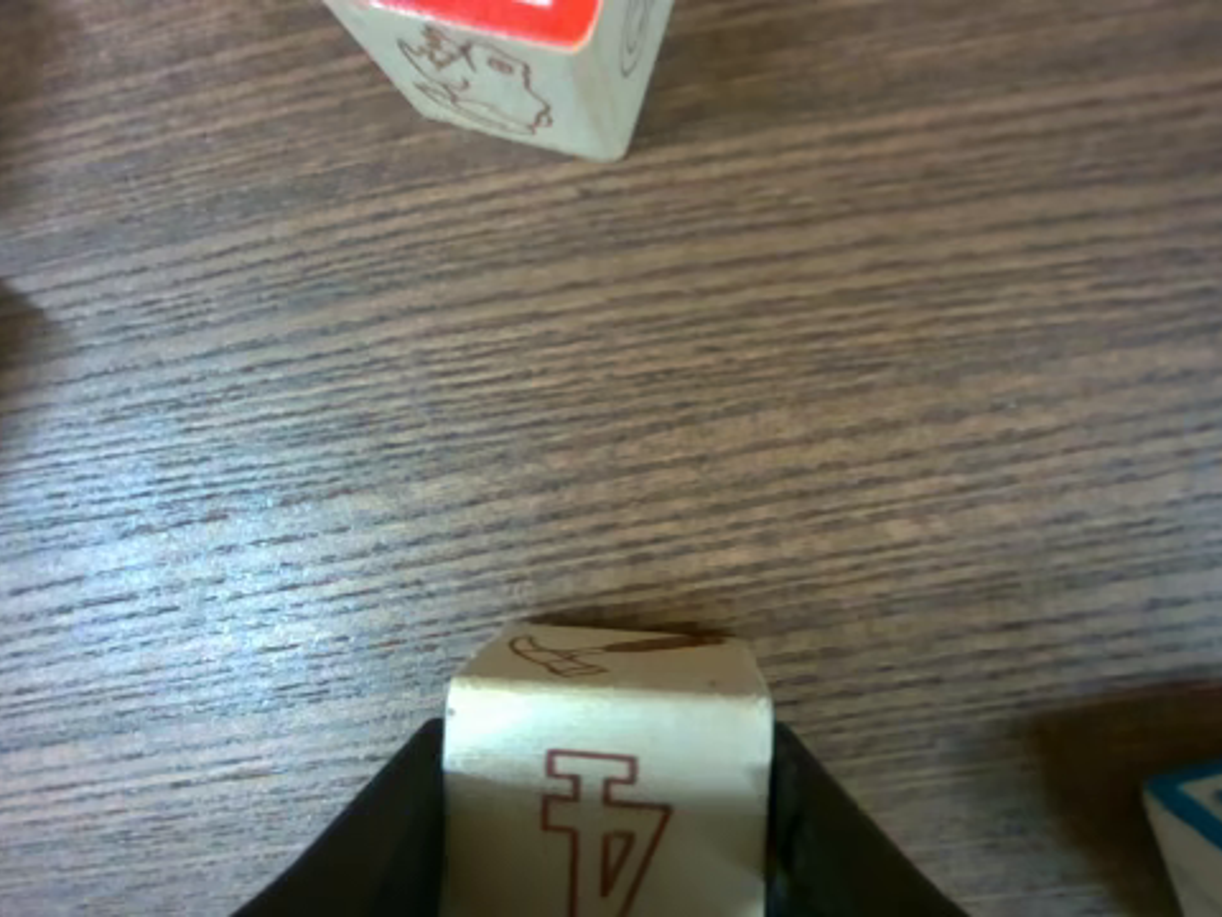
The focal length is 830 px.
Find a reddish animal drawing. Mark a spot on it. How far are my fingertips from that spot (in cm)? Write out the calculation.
Where the fingertips would meet: at (603, 760), depth: about 9.5 cm
Reddish animal drawing: at (479, 80), depth: about 9.4 cm
Ahead = object depth - fingertip depth = 9.4 - 9.5 = -0.1 cm
Right of the fingertips: about -1.4 cm
Down from the fingertips: about -7.8 cm
Straight-line distance = sqrt(ahead^2 + right^2 + down^2) = sqrt((-0.1)^2 + (-1.4)^2 + (-7.8)^2) = 7.9 cm
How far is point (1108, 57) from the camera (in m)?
0.101
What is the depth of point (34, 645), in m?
0.120
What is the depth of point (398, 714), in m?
0.113
